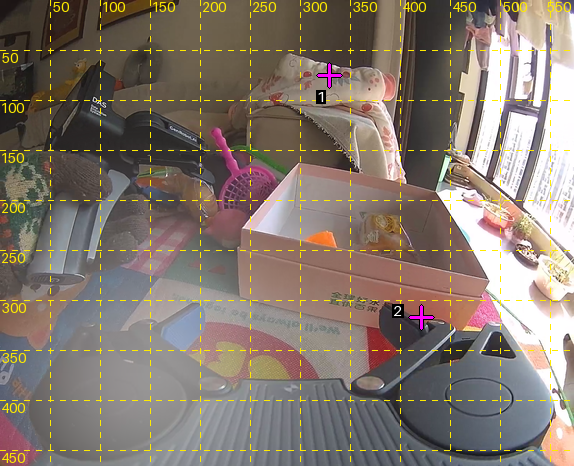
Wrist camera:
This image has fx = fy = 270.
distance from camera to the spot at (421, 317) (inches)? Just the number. 7.5
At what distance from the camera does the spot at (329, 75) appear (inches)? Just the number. 19.3
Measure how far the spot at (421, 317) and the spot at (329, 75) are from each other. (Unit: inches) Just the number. 20.3
